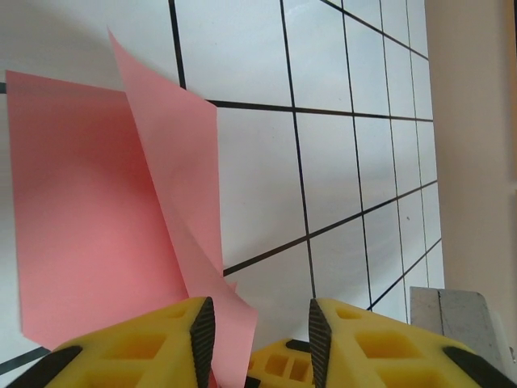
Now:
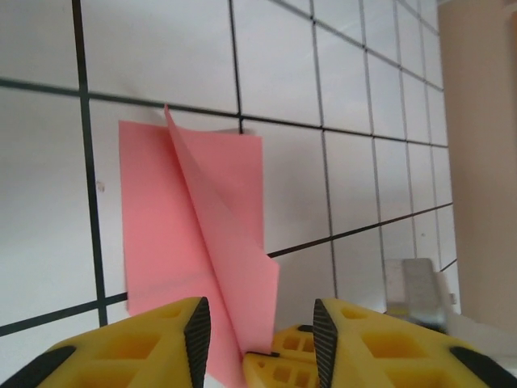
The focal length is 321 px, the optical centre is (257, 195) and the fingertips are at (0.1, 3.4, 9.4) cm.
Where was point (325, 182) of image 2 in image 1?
[298, 169]
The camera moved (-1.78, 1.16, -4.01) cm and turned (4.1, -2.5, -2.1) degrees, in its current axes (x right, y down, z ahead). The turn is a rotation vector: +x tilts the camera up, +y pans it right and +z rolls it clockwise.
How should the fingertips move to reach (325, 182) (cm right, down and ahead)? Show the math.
Match in image 1: (298, 169)
Lens distortion: small
Corrected for the turn = (298, 169) rotated by (-4.1, 2.5, 2.1) degrees = (313, 194)
Shift in x = 313 − 325 = -12 px
Pixels from centre = 313 − 257 = 56 px
Depth = (focal length × move right − pixels from centre × move ahead) ÷ shift = (321 × (-1.78) − 56 × (-4.01)) ÷ (-12) = (-571.38 − (-224.56)) ÷ (-12) = -346.82 ÷ (-12) = 28.9 cm
Right of the camera = (x − centre x) × depth ÷ focal length = (325 − 257) × 28.9 ÷ 321 = 6.1 cm
Down from the camera = (y − centre y) × depth ÷ focal length = (182 − 195) × 28.9 ÷ 321 = -1.2 cm
From the fingertips = (right, down, depth) − fingertips = (6.1, -1.2, 28.9) − (0.1, 3.4, 9.4) = (6.0, -4.6, 19.5) cm
Would the fingertips close on that exact spot? no
